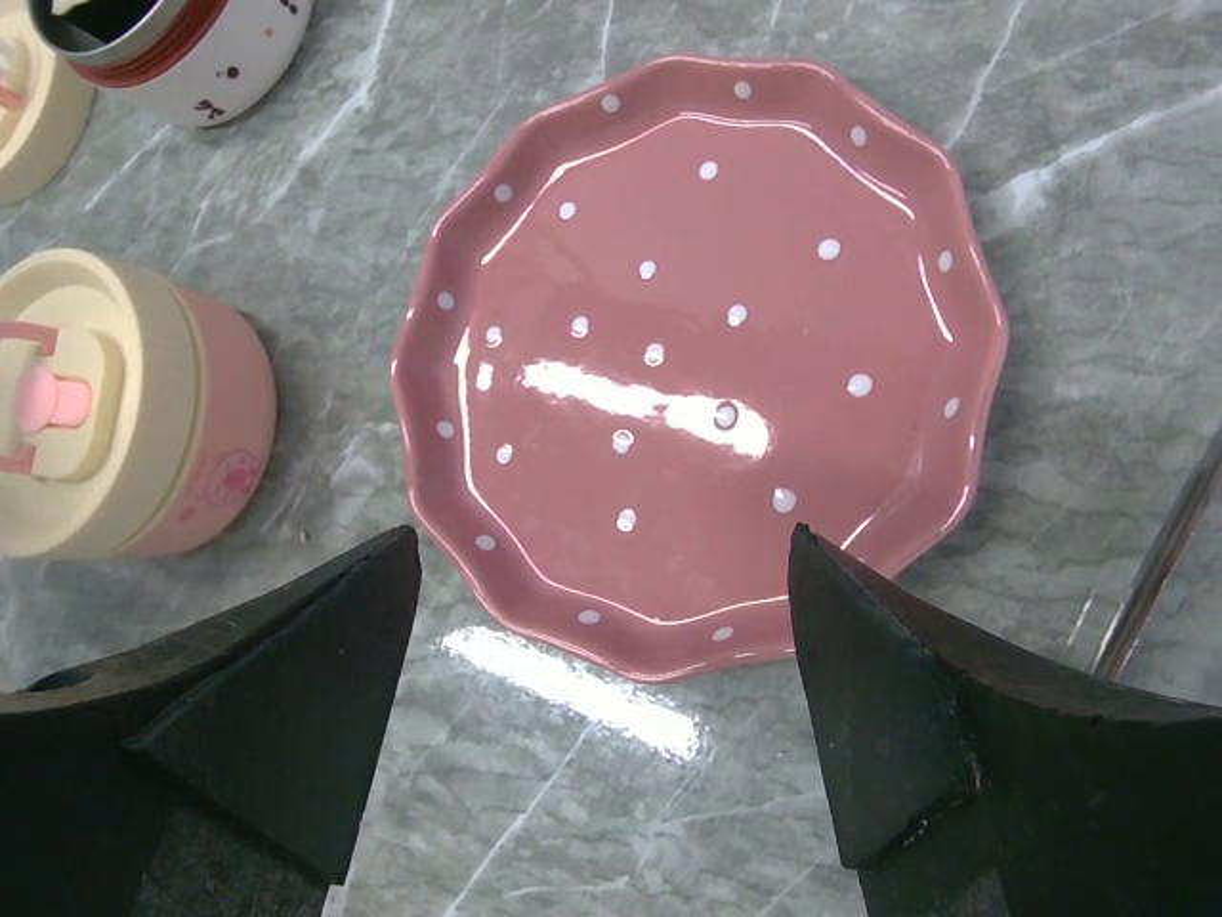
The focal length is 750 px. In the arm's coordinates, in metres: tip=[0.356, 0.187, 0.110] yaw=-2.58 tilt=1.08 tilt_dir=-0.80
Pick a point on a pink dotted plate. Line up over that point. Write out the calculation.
Pink dotted plate: at (707, 323)
Going straight down, the gripper lands at: (720, 558)
Gap right in the image ~ -0.003 m
Gap up in the image ~ 0.075 m
Image right, in the arm's axes = (cos(yaw), sin(yaw)) = (cos(-2.58), sin(-2.58)) = (-0.846, -0.533)
Image up, in the arm's axes = (-sin(yaw), cos(yaw)) = (0.533, -0.846)
Move = gap right * image right + gap up * image up = -0.003 * (-0.846, -0.533) + 0.075 * (0.533, -0.846) = (0.043, -0.062) m
Target = tip + move = (0.356, 0.187) + (0.043, -0.062) = (0.399, 0.125) m
Length of the move = sqrt(0.043**2 + (-0.062)**2) = 0.075 m
Lined up before moving (within 0.02 m)? 0.075 >= 0.02, so no
